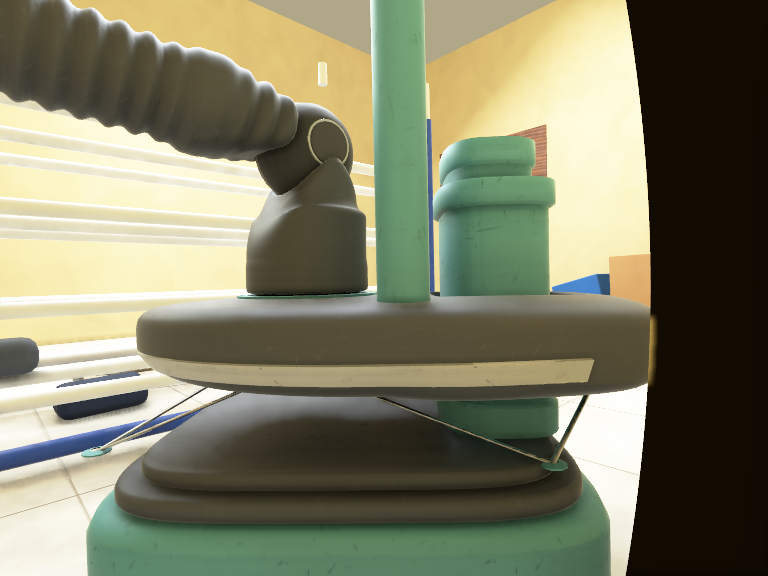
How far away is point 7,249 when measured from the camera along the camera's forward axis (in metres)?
2.491

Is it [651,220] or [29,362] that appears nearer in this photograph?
[651,220]

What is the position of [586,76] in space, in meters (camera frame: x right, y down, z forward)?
(1.586, -1.656, 3.420)

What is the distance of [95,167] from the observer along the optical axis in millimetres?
1314

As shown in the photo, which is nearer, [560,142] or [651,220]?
[651,220]

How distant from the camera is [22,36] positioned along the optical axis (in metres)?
0.344

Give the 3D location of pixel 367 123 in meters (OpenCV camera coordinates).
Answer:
(-0.165, -1.641, 4.357)

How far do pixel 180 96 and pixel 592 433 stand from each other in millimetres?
996

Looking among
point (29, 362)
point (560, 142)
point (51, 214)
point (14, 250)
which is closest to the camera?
point (51, 214)

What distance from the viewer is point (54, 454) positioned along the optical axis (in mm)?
827

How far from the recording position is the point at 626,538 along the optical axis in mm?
582

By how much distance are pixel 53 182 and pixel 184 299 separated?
2.349 m

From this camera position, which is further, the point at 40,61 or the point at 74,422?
the point at 74,422

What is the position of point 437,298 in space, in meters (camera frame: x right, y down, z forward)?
(0.052, 0.010, 0.422)

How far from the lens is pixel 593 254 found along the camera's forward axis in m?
3.423

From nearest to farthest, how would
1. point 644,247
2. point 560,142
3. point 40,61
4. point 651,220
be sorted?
point 651,220, point 40,61, point 644,247, point 560,142

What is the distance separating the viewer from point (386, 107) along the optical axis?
0.379 m

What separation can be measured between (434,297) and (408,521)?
204mm

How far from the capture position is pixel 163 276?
3.059m

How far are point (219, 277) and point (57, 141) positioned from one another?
2356 millimetres

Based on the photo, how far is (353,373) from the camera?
13.50 inches

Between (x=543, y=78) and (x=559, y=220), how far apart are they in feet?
3.972

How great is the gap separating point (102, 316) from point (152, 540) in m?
2.922
